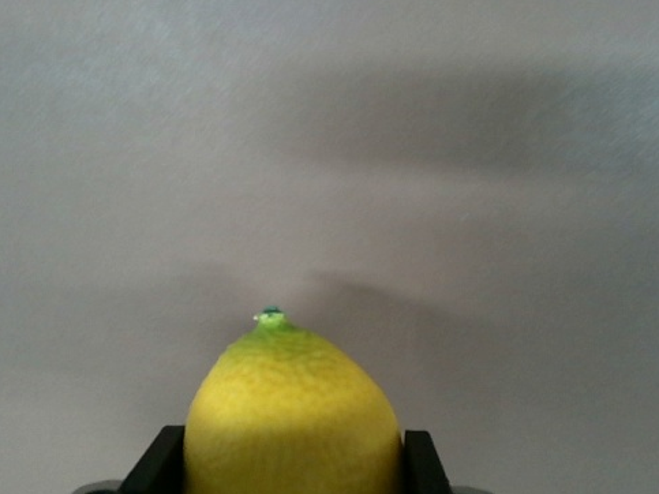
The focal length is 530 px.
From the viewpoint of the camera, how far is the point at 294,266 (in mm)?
187

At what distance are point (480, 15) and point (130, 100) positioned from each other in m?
0.114

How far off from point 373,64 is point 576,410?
0.481 ft

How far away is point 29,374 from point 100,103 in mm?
108

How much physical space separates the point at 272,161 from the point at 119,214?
57 mm

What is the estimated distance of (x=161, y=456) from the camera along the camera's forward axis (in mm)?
135

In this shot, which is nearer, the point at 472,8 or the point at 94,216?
the point at 472,8

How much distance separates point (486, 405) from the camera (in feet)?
0.652

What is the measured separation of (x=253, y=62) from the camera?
6.66 inches

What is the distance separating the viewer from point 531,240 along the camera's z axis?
0.181 m

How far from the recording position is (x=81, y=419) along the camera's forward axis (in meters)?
0.205

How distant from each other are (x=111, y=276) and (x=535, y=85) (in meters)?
0.158

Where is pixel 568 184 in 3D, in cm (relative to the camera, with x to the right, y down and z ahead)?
(7.9, -2.1, 17.6)

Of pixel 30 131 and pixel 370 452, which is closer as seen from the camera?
pixel 370 452

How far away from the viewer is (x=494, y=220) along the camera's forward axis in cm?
18.0

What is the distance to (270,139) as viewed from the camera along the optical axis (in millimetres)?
175

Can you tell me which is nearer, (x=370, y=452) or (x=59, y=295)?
(x=370, y=452)

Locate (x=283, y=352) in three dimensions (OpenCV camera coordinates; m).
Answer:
(-0.013, 0.029, 0.145)

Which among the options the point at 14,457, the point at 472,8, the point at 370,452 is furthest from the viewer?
the point at 14,457

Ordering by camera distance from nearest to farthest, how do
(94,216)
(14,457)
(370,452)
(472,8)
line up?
(370,452) < (472,8) < (94,216) < (14,457)

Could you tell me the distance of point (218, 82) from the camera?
0.171m

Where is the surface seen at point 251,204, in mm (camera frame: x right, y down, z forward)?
(-26, -15, 181)

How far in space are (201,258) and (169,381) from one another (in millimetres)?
52
